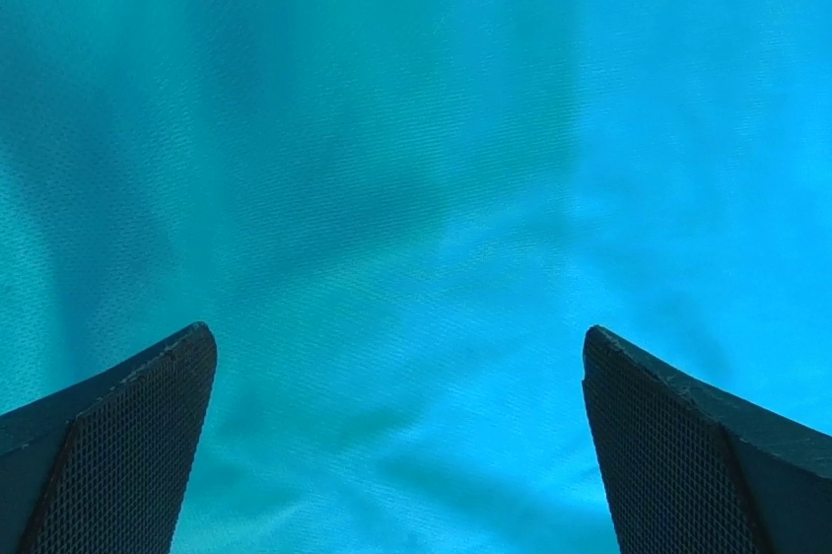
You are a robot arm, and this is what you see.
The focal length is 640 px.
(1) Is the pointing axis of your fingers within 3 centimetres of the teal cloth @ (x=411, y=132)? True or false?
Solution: True.
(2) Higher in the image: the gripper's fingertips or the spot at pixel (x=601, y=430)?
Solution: The gripper's fingertips.
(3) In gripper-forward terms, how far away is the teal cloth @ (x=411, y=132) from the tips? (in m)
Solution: 0.059 metres.
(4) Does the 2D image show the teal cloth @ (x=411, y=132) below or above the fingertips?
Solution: Above.
